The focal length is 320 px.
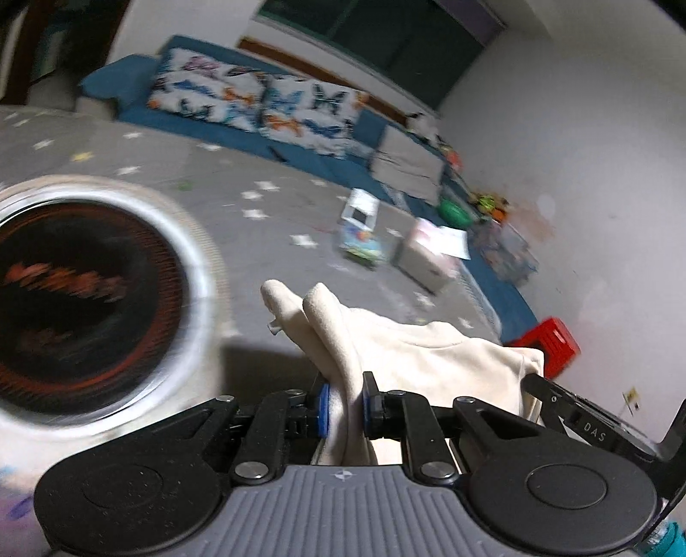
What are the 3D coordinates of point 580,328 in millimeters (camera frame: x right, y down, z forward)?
(1495, 174, 1613)

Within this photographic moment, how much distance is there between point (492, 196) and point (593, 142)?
96.2 cm

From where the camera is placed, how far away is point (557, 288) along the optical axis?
178.2 centimetres

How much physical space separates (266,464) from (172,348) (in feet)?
0.609

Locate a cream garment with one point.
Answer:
[429, 364]

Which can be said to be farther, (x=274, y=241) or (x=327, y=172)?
(x=327, y=172)

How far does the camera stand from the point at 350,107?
1.747 m

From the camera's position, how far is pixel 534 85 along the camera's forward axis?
74.45 inches

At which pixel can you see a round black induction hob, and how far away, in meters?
[77, 296], 0.186 meters

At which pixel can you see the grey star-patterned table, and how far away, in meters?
(266, 240), 0.359 meters

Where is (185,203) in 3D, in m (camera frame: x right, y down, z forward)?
(-0.185, -0.113, 0.324)

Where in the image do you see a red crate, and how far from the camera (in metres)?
(553, 347), 1.486 metres

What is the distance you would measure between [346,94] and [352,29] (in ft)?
3.543

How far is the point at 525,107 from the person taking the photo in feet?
6.522

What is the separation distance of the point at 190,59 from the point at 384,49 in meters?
1.831

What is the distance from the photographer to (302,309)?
0.161m

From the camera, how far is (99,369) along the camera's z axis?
163 mm

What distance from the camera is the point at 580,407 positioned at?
16.6 cm

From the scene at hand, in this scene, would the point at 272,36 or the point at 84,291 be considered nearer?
the point at 84,291

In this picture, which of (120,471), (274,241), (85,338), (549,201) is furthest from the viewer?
(549,201)

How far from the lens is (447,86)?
2614mm
